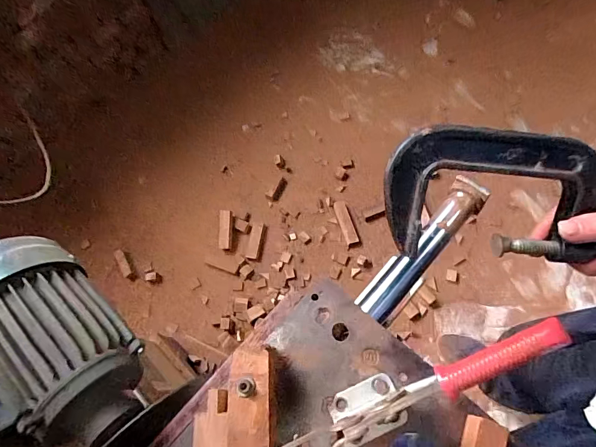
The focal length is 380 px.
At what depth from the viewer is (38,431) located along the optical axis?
429 mm

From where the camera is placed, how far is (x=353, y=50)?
69.29 inches

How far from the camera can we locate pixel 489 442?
0.328 m

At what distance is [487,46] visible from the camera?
5.721 ft

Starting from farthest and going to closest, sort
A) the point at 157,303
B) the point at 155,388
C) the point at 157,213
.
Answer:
the point at 157,213 > the point at 157,303 > the point at 155,388

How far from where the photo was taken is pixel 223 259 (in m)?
1.356

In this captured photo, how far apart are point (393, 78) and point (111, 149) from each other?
120.8 centimetres

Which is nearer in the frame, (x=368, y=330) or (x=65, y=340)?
(x=368, y=330)

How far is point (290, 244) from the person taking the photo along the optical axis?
135.6cm

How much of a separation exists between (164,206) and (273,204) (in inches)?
17.27

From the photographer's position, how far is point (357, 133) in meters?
1.570

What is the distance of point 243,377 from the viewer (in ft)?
1.211

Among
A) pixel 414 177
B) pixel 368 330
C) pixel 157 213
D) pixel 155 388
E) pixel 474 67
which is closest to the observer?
pixel 414 177

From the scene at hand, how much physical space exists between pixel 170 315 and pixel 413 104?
1.251 meters

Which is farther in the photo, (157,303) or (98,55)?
(98,55)

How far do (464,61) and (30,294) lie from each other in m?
1.808

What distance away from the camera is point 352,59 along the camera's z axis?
1.747m

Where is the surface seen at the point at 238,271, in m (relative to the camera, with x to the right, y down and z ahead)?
(-0.205, 0.167, 1.335)

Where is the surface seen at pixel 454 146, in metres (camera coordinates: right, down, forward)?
(0.127, -0.062, 0.312)

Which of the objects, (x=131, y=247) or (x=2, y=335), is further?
(x=131, y=247)

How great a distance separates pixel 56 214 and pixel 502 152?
151.9 cm

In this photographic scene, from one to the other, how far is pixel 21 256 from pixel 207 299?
0.824 meters

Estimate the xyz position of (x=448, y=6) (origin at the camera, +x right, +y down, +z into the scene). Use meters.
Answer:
(0.731, -1.055, 1.871)
